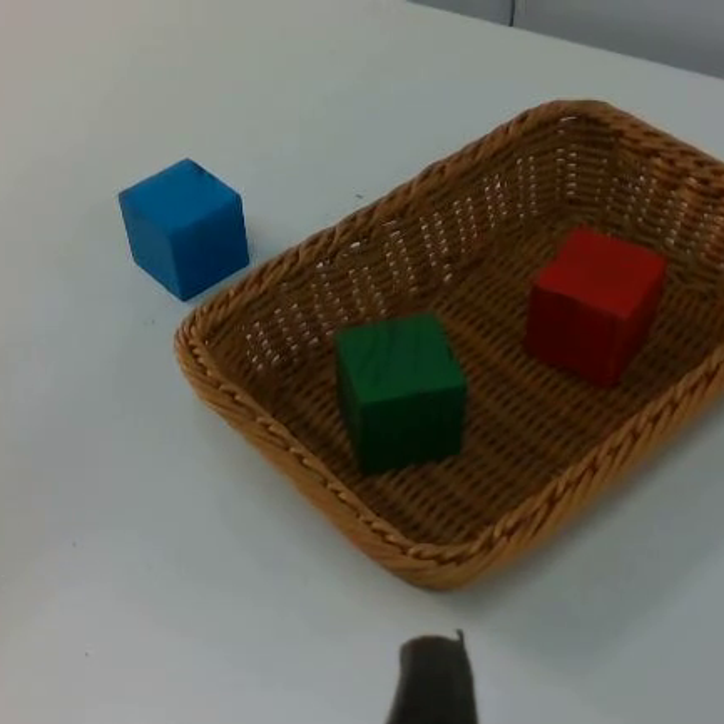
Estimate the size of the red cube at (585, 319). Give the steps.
True span: about 6.8 cm
Edge pixels: (564, 368), (620, 239)
Span in the image = sqrt((620 - 564)^2 + (368 - 239)^2) = 141 px
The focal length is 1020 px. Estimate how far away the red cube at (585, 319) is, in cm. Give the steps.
Distance = focal length * true span / span in the image = 1020 * 6.8 / 141 = 49.2 cm
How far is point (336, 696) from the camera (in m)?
0.420
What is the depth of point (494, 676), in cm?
42.3
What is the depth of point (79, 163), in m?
0.669
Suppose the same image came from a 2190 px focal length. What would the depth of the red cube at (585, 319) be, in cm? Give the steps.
Distance = focal length * true span / span in the image = 2190 * 6.8 / 141 = 105.6 cm
